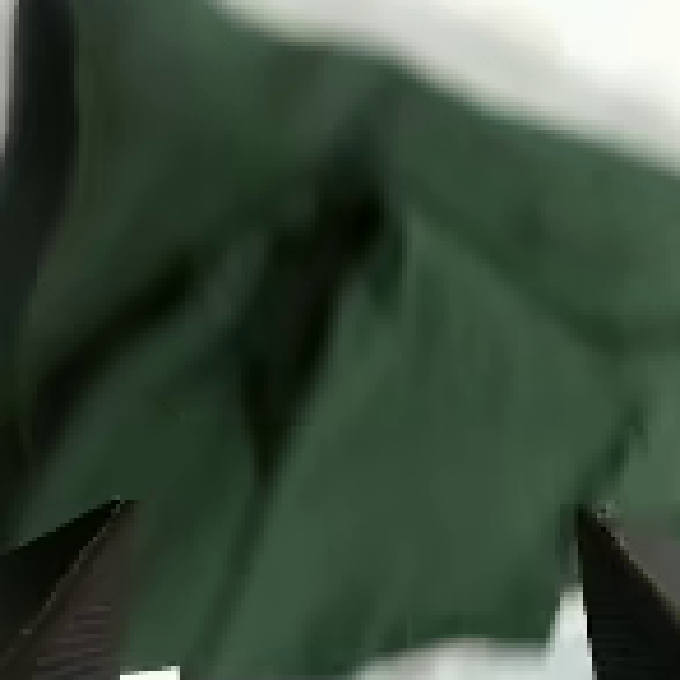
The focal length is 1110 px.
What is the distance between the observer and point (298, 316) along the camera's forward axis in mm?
299

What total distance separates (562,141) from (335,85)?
0.10 m

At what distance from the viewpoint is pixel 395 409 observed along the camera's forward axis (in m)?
0.34

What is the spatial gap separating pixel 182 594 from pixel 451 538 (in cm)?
11.4

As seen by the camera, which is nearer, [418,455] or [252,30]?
[252,30]

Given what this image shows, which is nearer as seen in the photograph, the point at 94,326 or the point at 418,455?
the point at 94,326

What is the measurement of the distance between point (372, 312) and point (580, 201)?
9.4 centimetres

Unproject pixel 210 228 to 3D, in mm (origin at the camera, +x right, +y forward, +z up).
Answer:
(-31, 268, 27)

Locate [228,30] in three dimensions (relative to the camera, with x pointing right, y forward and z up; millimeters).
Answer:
(-25, 253, 70)

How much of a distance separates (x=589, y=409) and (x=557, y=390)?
1.02 inches

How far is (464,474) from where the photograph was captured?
1.232 feet

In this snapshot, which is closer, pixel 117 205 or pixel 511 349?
pixel 117 205

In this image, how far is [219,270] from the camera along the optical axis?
0.28 meters

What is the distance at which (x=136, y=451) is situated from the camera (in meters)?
0.28

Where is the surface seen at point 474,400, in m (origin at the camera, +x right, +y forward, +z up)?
(0.044, 0.365, -0.020)

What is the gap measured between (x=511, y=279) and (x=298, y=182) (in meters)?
0.10

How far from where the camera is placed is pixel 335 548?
34.1cm

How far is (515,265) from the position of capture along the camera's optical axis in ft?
1.17

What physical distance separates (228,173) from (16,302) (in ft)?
0.20

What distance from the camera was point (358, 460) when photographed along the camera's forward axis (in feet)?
1.10

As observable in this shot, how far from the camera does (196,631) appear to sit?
0.31m
